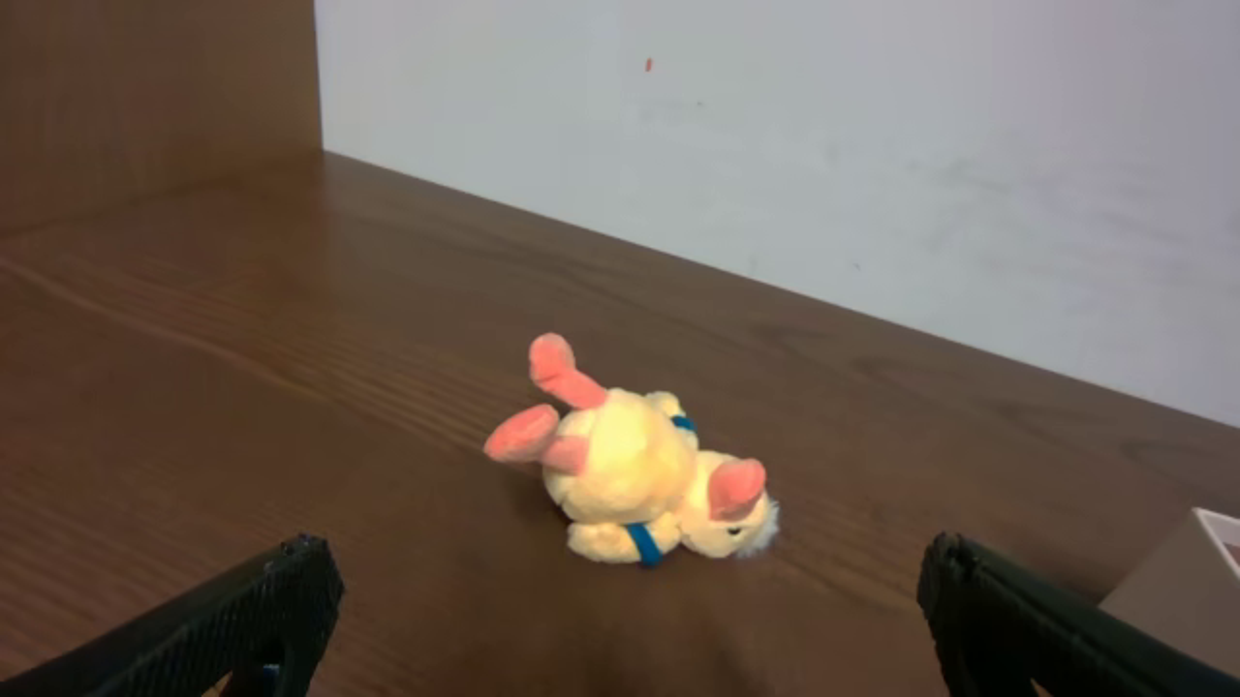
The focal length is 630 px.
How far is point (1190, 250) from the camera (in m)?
0.49
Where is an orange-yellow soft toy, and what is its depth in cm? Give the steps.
Pixel: (651, 494)
Endpoints: (591, 559), (674, 397)
Apparent size = √((674 - 591)² + (559 - 397)²) = 182 px
Actual size ≈ 8.7 cm
Distance from the camera = focal length · actual size / apparent size = 630 · 8.7 / 182 = 30.1 cm
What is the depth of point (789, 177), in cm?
55.5
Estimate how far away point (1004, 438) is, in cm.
45.8
